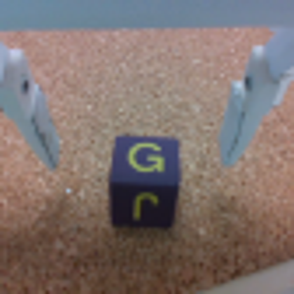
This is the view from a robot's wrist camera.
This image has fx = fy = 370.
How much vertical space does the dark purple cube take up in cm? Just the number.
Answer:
3.5
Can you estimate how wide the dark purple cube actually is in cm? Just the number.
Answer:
3.3
